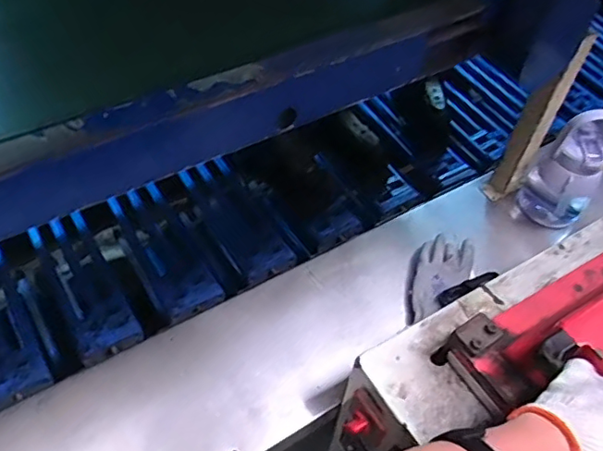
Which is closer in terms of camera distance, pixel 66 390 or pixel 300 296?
pixel 66 390

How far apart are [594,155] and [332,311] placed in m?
0.506

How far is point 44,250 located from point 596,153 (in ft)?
3.168

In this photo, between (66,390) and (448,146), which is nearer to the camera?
(66,390)

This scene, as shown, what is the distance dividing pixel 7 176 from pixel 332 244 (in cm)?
63.5

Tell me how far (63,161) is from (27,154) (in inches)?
1.20

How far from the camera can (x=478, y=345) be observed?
65.9cm

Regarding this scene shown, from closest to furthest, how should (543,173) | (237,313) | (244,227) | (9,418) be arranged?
(9,418), (237,313), (543,173), (244,227)

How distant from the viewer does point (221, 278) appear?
125.6 centimetres

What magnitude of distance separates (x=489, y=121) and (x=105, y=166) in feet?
3.195

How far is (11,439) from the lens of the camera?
76.3 centimetres

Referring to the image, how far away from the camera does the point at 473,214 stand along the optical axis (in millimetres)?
1104

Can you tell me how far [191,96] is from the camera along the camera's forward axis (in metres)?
0.590

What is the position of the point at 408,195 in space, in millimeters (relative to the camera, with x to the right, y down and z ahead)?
(212, -59, 1157)

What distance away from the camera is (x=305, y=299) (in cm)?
94.3

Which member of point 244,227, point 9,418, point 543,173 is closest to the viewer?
point 9,418

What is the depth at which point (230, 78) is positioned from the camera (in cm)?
61.2

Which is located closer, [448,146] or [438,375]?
[438,375]

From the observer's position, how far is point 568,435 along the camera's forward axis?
0.449m

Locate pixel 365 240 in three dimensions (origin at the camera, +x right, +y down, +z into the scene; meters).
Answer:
(0.115, 0.028, 1.048)

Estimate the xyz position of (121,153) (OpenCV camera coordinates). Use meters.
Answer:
(-0.167, -0.067, 0.547)

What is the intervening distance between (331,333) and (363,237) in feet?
0.697

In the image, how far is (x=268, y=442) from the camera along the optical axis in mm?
799
